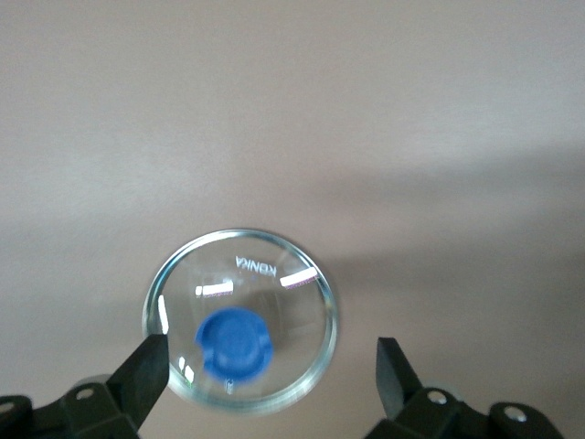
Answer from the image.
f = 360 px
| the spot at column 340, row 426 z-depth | 34cm |
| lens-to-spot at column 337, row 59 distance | 30cm |
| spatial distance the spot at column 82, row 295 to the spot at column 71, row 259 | 3cm |
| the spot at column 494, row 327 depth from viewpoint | 33cm |
